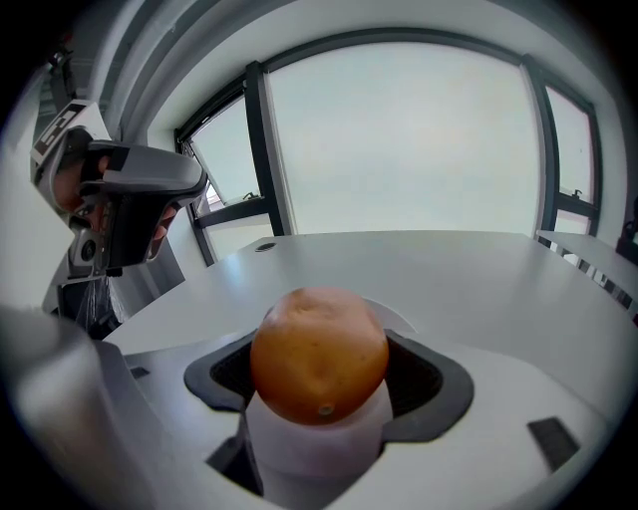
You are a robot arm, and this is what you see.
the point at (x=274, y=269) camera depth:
28.1 cm
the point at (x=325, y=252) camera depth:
32.8 cm
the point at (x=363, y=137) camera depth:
59.6 cm
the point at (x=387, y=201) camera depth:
68.6 cm
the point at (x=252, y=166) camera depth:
94.0 cm
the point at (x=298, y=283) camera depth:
22.7 cm
